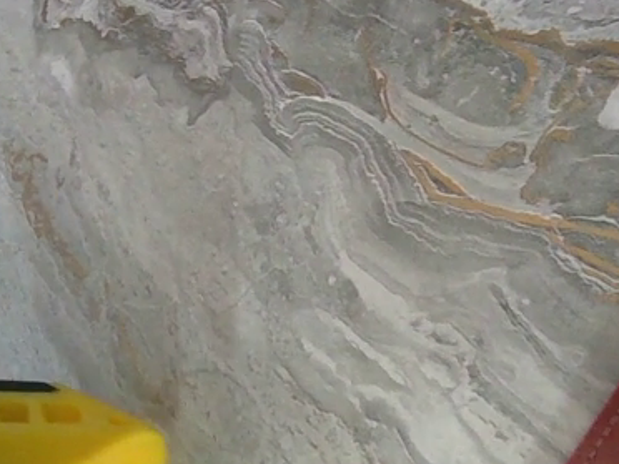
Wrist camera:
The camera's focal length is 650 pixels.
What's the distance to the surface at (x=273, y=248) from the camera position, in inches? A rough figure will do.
About 7 inches.
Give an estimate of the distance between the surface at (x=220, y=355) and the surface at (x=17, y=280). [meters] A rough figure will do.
They're about 0.10 meters apart.
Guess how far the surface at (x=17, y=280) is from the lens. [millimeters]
253 millimeters or so.
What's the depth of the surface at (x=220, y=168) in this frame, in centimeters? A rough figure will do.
Depth: 20 centimeters.
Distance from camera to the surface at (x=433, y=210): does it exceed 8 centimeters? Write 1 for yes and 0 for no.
1
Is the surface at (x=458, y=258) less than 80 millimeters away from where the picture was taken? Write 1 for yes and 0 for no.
0
